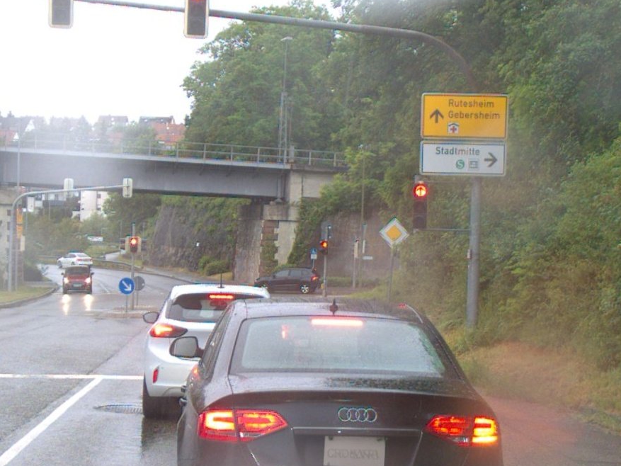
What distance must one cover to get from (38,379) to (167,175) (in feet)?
208

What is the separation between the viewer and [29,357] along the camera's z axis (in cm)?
2122

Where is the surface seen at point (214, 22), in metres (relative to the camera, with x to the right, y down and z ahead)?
(-1.75, -3.66, 20.90)

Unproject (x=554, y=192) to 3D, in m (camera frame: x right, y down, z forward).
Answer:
(4.09, -0.64, 19.54)

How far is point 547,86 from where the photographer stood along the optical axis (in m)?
24.1

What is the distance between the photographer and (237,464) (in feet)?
18.1

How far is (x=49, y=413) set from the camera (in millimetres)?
12470

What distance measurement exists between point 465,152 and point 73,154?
58158 mm

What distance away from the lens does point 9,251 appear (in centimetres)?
7568

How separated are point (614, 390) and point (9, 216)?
218 feet

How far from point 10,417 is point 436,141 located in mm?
11552

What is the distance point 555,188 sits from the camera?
763 inches

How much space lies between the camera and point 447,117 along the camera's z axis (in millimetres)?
21512

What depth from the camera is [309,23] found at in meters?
21.3

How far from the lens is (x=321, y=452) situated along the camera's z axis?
555 centimetres

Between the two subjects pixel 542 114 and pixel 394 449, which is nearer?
pixel 394 449

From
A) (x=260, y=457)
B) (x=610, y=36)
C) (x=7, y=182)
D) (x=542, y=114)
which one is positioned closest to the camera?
(x=260, y=457)

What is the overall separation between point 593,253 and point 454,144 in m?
5.11

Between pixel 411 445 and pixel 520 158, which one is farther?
pixel 520 158

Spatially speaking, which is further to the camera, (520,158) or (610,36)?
(520,158)

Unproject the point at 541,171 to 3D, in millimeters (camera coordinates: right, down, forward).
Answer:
(4365, -1097, 22002)

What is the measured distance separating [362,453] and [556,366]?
1159cm

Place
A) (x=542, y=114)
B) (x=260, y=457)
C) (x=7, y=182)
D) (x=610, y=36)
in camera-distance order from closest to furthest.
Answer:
(x=260, y=457) → (x=610, y=36) → (x=542, y=114) → (x=7, y=182)
